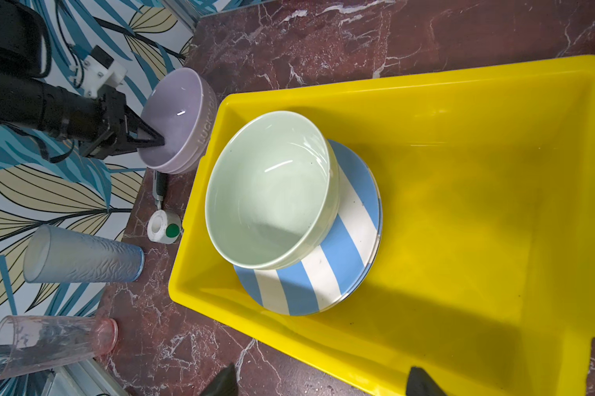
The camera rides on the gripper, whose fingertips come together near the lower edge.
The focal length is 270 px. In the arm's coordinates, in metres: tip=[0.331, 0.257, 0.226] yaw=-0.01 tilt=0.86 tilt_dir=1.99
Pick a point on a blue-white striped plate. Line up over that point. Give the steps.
Blue-white striped plate: pixel (298, 290)
Where the gripper would land: (402, 336)
Error right in the picture ≈ -0.103 m
Error up in the picture ≈ 0.046 m
Picture right, in the arm's axes = (cos(yaw), sin(yaw)) = (cos(-0.01), sin(-0.01)) = (1.000, -0.010)
Picture up, in the arm's axes = (-sin(yaw), cos(yaw)) = (0.010, 1.000)
Move = error right × picture right + error up × picture up = -0.103 × (1.000, -0.010) + 0.046 × (0.010, 1.000) = (-0.103, 0.047) m
Goal = tip + move = (0.331, 0.257) + (-0.103, 0.047) = (0.228, 0.304) m
Length of the move = √((-0.103)² + 0.047²) = 0.113 m
Lined up to begin with (within 0.02 m)? 0.113 ≥ 0.02, so no
